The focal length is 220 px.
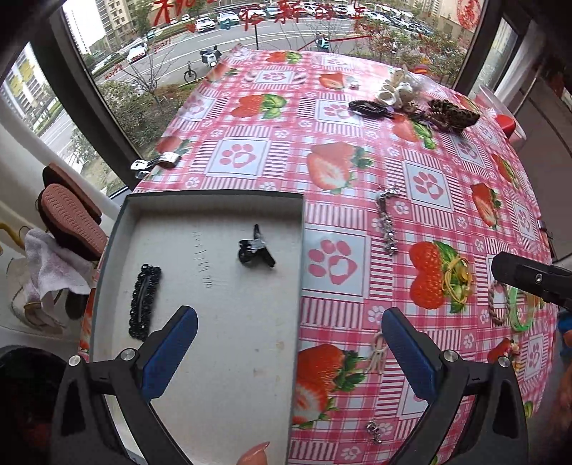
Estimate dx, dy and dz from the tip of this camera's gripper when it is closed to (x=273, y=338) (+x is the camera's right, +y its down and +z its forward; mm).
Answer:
(-13, 48, 53)

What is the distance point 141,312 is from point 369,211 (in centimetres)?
26.8

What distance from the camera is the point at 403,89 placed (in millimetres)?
283

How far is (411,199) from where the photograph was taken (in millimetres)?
240

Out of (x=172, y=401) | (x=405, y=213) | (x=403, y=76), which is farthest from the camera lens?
(x=403, y=76)

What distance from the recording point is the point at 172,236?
0.728 ft

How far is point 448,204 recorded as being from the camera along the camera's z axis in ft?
0.78

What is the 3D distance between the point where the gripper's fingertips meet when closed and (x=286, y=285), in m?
0.07

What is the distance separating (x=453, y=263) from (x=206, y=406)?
30.8 centimetres

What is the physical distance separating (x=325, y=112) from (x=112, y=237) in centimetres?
34.5

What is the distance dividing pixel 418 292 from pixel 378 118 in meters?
0.28

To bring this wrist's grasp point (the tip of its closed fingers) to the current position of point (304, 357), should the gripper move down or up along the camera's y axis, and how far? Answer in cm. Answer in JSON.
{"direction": "down", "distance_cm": 6.7}

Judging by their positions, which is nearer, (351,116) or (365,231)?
(365,231)

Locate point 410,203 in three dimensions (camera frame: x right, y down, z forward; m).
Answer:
(0.150, -0.050, 0.238)

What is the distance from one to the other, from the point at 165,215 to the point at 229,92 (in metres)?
0.28

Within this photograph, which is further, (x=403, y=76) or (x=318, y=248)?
(x=403, y=76)

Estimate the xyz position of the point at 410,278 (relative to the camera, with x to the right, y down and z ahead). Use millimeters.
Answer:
(128, 35, 205)

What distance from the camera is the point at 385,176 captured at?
0.829 feet

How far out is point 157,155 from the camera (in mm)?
275

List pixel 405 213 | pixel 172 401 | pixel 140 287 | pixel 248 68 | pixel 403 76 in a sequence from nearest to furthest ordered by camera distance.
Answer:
pixel 172 401
pixel 140 287
pixel 405 213
pixel 403 76
pixel 248 68

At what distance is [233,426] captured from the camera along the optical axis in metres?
0.15

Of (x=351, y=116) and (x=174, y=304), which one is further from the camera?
(x=351, y=116)

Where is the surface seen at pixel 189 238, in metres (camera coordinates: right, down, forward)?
(-0.106, -0.006, 0.220)

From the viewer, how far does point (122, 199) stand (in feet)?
2.33

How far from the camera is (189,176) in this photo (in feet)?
0.85

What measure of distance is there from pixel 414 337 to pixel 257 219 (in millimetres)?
185

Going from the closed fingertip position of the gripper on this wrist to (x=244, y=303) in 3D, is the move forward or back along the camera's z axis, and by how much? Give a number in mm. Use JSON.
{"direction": "forward", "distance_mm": 65}
